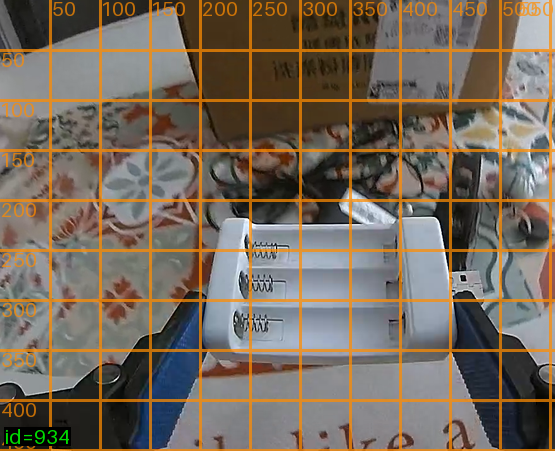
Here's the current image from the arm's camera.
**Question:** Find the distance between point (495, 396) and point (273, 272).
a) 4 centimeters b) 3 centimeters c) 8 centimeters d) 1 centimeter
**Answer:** c)

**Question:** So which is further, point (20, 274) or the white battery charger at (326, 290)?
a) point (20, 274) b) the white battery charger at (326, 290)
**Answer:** a)

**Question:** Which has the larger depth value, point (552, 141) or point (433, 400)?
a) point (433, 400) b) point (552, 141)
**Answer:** b)

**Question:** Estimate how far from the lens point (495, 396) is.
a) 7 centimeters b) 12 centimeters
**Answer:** a)

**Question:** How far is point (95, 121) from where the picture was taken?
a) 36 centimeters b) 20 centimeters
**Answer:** a)

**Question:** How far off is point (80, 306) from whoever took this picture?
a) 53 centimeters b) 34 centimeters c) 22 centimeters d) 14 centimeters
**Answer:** c)

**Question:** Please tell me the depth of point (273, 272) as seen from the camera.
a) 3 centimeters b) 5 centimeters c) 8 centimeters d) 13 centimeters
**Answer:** d)

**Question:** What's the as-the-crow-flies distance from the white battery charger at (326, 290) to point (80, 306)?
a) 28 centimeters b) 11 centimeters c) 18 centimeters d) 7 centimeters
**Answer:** c)

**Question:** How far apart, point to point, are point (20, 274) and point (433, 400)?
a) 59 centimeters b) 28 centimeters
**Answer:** b)

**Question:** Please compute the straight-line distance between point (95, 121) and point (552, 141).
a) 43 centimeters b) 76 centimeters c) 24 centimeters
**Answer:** a)

